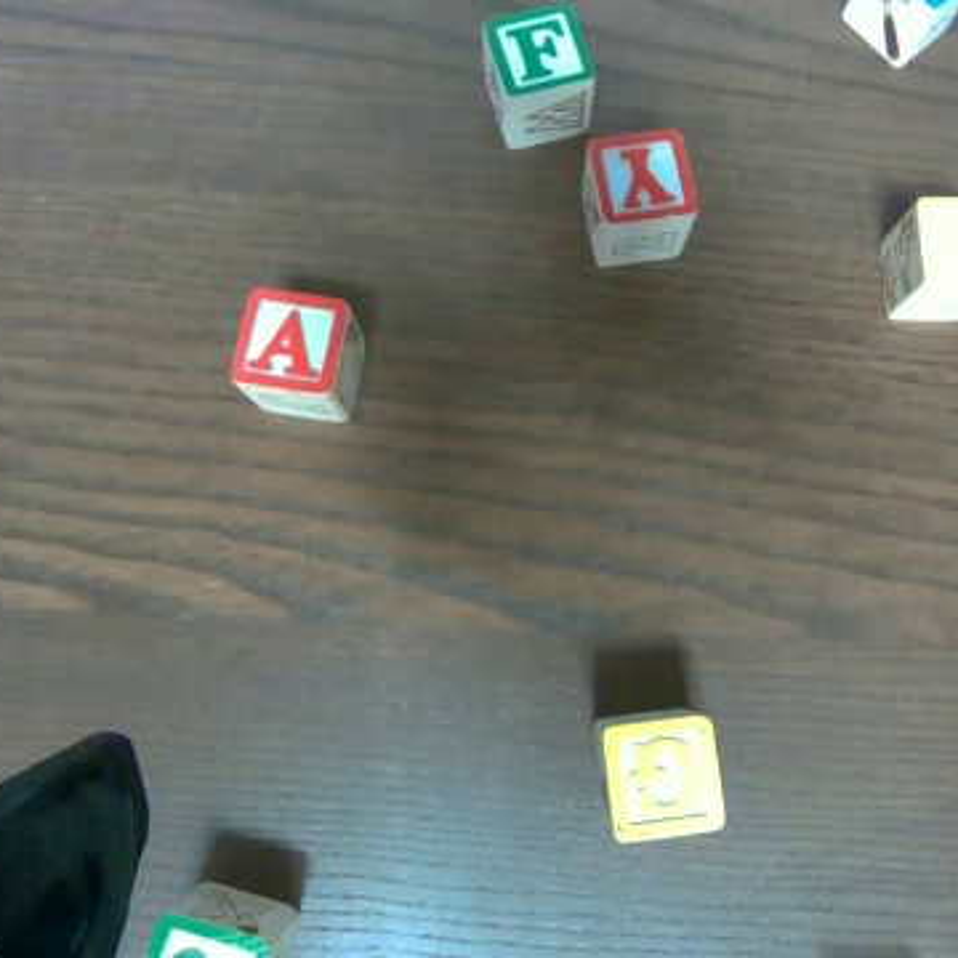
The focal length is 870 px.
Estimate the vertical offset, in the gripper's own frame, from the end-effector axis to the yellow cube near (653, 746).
Shift 95 mm down.

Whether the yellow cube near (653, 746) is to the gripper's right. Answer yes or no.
yes

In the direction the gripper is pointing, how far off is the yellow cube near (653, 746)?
Still 107 mm.

